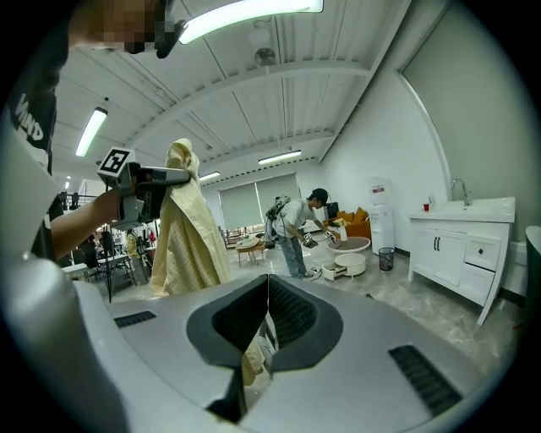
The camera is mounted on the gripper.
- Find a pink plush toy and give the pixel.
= no pink plush toy in view
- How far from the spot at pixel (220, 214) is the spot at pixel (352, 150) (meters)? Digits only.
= 4.53
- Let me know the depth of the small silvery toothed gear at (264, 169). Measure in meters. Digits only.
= not found
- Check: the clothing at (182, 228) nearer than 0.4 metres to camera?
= yes
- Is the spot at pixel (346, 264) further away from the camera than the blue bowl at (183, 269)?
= blue bowl not found
